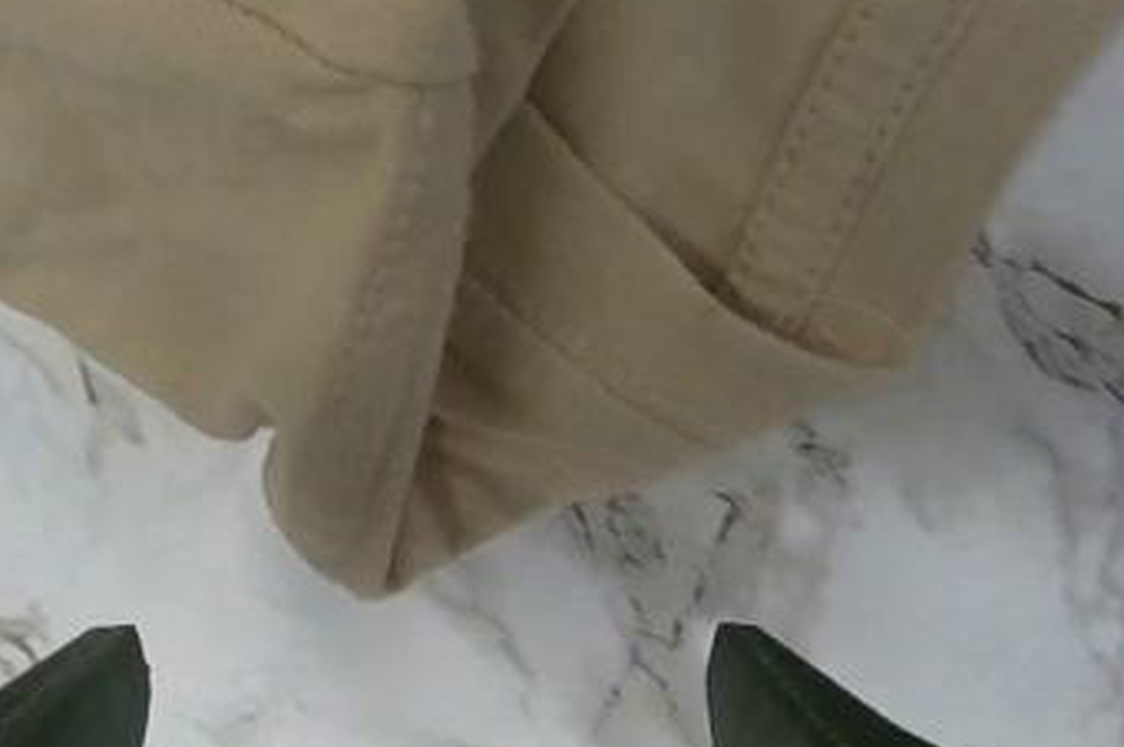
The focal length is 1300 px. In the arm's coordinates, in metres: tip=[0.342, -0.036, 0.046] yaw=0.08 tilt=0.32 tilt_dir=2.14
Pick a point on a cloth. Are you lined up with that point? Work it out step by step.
Cloth: pixel (500, 90)
Going straight down, the gripper lands at: (457, 529)
Error right in the image ≈ 0.006 m
Error up in the image ≈ 0.058 m
Image right, in the arm's axes = (cos(yaw), sin(yaw)) = (cos(0.08), sin(0.08)) = (0.997, 0.080)
Image up, in the arm's axes = (-sin(yaw), cos(yaw)) = (-0.080, 0.997)
Move = error right × image right + error up × image up = 0.006 × (0.997, 0.080) + 0.058 × (-0.080, 0.997) = (0.001, 0.058) m
Goal = tip + move = (0.342, -0.036) + (0.001, 0.058) = (0.343, 0.022) m
Distance to move = √(0.001² + 0.058²) = 0.058 m
Lined up (within 0.02 m)? 0.058 ≥ 0.02, so no
